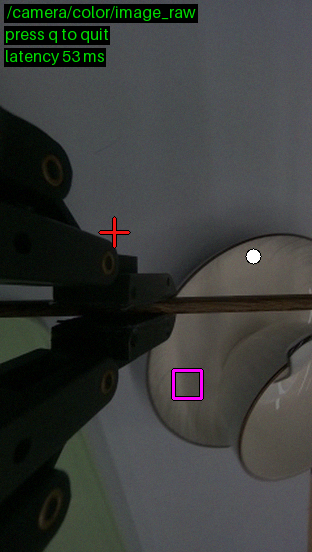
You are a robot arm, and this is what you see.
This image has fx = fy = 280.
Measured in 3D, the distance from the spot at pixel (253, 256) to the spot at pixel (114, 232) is 4.1 inches.
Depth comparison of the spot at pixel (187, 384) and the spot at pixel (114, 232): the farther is the spot at pixel (187, 384).
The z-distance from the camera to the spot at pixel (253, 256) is 8.3 inches.
